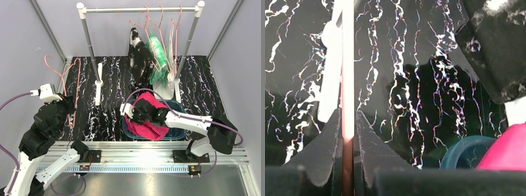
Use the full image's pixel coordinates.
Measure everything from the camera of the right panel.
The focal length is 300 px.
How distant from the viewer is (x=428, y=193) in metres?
0.03

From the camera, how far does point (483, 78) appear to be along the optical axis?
0.58 m

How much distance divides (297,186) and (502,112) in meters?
0.69

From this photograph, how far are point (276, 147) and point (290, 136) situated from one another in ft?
0.09

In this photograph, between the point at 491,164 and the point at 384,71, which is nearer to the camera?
the point at 491,164

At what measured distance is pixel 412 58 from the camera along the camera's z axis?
25.28 inches

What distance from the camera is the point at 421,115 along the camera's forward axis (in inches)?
23.18

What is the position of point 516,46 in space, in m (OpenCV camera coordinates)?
(0.194, -0.084, 0.503)

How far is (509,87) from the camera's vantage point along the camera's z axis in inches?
20.61

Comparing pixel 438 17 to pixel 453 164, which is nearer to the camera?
pixel 453 164

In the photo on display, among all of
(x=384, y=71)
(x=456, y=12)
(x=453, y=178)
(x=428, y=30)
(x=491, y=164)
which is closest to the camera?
(x=453, y=178)

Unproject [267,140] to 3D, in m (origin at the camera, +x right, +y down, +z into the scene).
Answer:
(-0.201, 0.068, 0.451)

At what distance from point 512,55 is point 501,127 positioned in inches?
7.78

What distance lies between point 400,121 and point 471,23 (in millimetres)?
223

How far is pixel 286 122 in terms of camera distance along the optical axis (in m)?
0.47

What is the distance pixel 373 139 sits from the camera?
10.3cm

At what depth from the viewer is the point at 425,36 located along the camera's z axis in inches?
27.05
